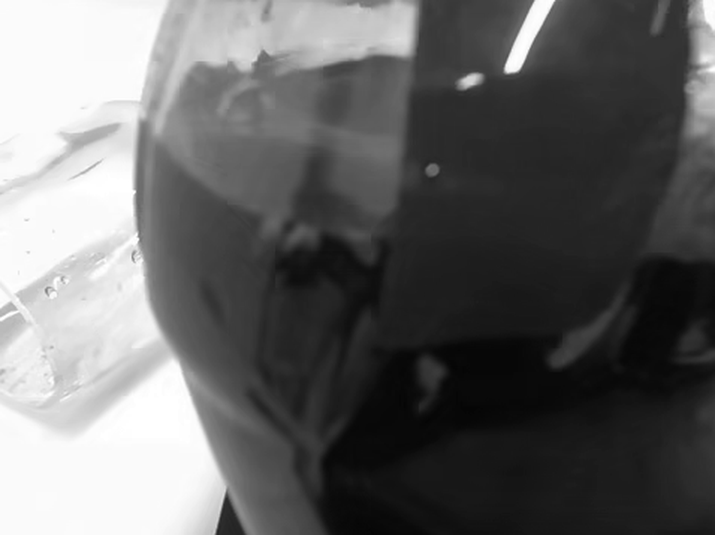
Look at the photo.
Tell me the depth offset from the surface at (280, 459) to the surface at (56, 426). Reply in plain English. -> In this image, the surface at (56, 426) is behind the surface at (280, 459) by roughly 6.9 cm.
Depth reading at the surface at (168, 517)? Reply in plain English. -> The surface at (168, 517) sits 14.8 cm from the camera.
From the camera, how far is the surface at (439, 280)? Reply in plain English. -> The estimated depth of the surface at (439, 280) from the camera is 10.5 cm.
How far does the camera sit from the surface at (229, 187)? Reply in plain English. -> Measured from the camera, the surface at (229, 187) is 12.0 cm away.
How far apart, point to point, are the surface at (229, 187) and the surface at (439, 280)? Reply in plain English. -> Taking depth into account, the surface at (229, 187) and the surface at (439, 280) are 4.6 cm apart.
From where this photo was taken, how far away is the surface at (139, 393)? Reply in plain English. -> Looking through the camera, the surface at (139, 393) is about 18.3 cm away.
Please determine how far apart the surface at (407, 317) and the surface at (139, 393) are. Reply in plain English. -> A straight line from the surface at (407, 317) to the surface at (139, 393) would be 11.4 cm long.
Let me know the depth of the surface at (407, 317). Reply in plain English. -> In this image, the depth of the surface at (407, 317) is roughly 10.3 cm.
